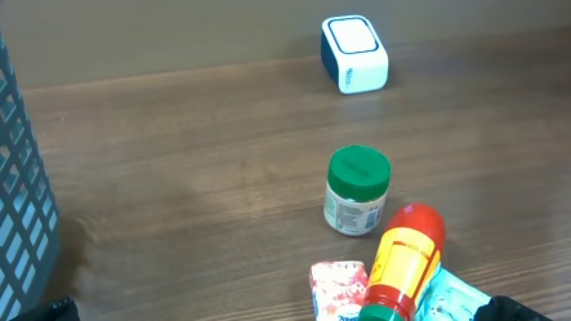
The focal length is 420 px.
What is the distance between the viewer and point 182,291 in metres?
0.424

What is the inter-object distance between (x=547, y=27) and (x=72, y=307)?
1.083m

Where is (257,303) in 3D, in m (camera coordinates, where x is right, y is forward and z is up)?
(-0.028, 0.413, -0.143)

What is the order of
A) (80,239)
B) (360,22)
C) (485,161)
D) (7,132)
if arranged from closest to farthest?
(7,132) < (80,239) < (485,161) < (360,22)

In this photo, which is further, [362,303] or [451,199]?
[451,199]

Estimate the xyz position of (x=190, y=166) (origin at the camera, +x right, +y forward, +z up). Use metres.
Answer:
(-0.130, 0.570, -0.009)

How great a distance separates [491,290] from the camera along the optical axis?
42.4 cm

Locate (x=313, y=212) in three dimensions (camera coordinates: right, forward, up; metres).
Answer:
(0.034, 0.508, -0.063)

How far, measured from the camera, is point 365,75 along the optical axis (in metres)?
0.694

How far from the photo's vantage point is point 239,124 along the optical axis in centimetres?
64.4

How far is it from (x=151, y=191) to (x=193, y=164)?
0.229 ft

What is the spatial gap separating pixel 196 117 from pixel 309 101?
0.611 feet

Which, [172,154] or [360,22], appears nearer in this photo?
[172,154]

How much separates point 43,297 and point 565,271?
546 millimetres

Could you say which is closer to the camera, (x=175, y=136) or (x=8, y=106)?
(x=8, y=106)

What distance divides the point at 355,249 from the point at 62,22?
1.917 ft

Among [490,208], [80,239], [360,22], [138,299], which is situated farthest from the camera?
[360,22]

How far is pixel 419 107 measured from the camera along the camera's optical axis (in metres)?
0.683

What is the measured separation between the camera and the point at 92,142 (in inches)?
24.01

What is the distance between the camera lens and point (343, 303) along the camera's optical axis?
15.31 inches

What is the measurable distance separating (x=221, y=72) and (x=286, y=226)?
0.380 m

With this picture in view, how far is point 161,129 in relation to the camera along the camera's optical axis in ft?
2.082

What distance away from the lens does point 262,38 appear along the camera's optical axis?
0.776 meters
